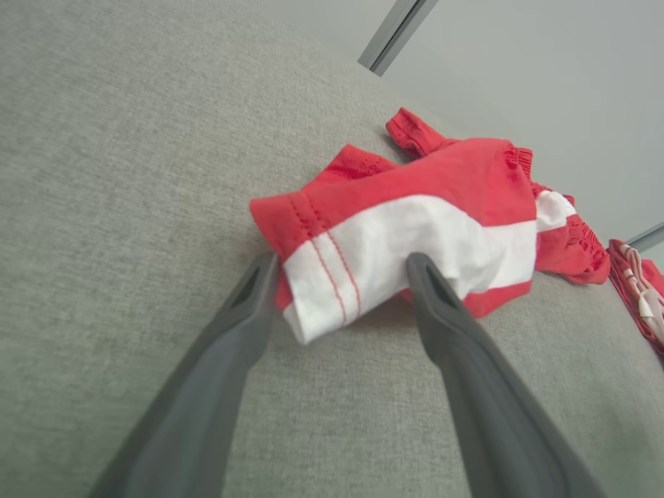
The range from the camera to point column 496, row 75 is 66.7 cm.
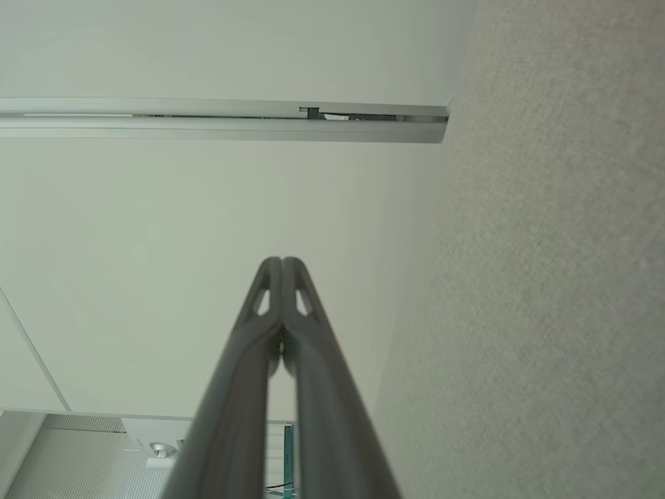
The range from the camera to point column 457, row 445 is 31.1 cm.
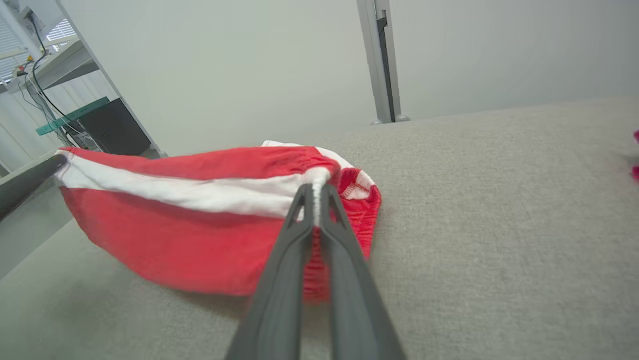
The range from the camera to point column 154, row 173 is 18.1 cm.
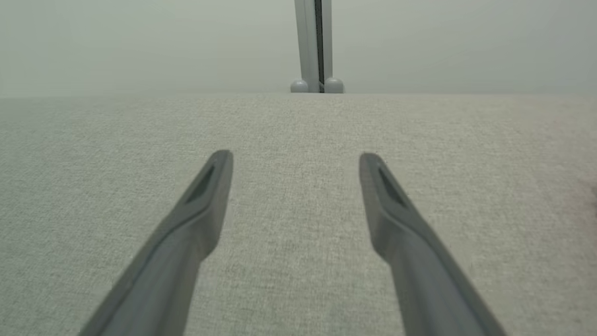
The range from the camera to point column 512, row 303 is 16.3 cm.
